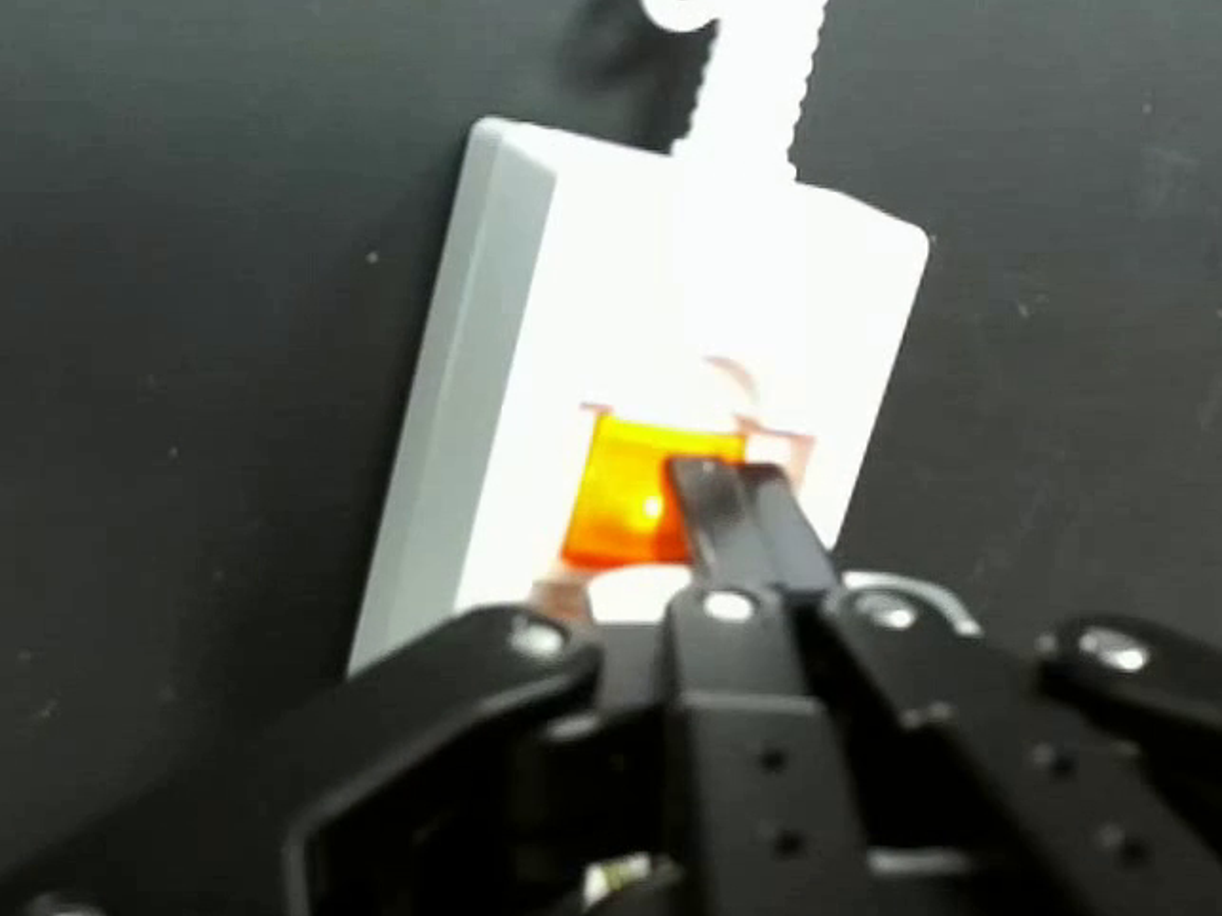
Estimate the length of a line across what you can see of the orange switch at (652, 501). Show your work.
True size ≈ 1.7 cm
Edges: (636, 562), (672, 430)
Apparent size = √((672 - 636)² + (562 - 430)²) = 137 px
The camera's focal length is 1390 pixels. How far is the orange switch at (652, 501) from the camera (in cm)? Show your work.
Distance from the camera = focal length · true size / apparent size = 1390 · 1.7 / 137 = 17.2 cm
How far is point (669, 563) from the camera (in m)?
0.168
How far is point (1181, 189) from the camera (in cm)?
22.3
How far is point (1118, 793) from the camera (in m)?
0.095
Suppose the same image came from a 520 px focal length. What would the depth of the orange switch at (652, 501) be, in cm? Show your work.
Distance from the camera = focal length · true size / apparent size = 520 · 1.7 / 137 = 6.5 cm
